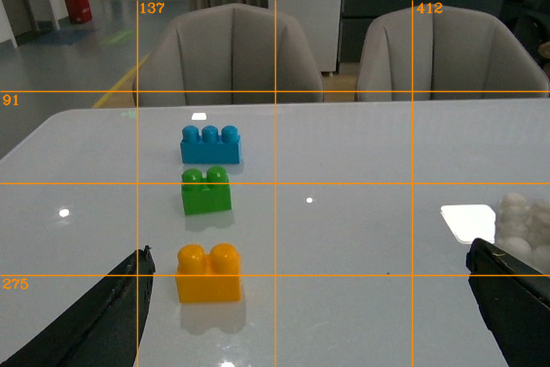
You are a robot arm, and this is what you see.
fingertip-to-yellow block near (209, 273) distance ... 297 millimeters.
